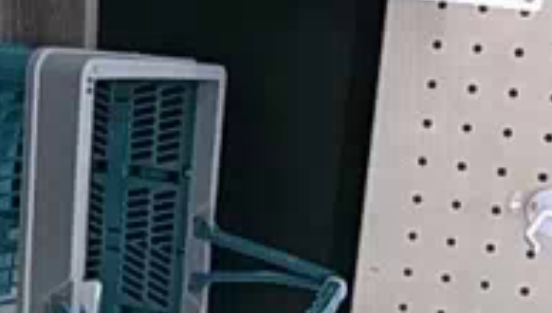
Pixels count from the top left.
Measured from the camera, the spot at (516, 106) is 44 centimetres away.
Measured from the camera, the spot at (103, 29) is 54 centimetres away.
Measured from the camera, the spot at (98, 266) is 51 centimetres away.
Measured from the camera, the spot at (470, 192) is 45 centimetres away.
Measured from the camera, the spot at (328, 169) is 50 centimetres away.
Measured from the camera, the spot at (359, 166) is 49 centimetres away.
